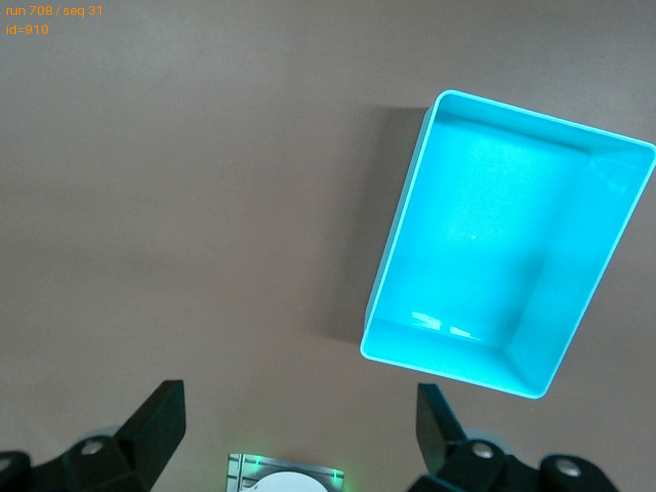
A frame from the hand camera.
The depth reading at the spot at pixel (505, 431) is 62.2 centimeters.
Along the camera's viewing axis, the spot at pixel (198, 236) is 55.7 centimeters out.
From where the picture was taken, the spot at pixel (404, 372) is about 60.3 centimeters away.
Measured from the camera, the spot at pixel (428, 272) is 55.5 centimeters away.
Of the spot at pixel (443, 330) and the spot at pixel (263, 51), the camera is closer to the spot at pixel (263, 51).
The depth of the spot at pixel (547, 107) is 49.0 centimeters.
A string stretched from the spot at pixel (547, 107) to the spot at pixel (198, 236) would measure 48.8 centimeters.
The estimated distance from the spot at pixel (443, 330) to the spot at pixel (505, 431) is 20.8 centimeters.
